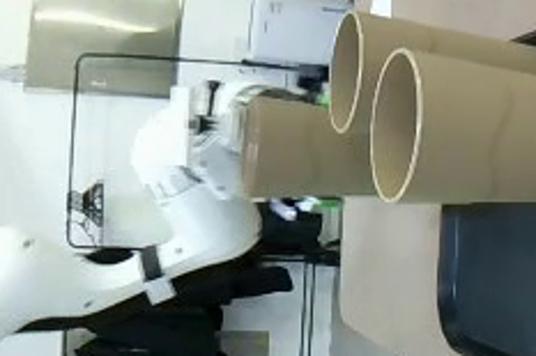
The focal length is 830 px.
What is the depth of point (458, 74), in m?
0.426
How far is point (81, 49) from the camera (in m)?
3.959
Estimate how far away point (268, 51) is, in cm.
414.0
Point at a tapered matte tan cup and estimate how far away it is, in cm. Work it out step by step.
Position in the image: (465, 132)
Endpoints: (512, 201), (518, 75)
Size in pixels = sqrt((518 - 512)^2 + (201 - 75)^2) = 126 px
True size: about 7.0 cm
Depth = focal length * true size / size in pixels = 830 * 7.0 / 126 = 46.1 cm
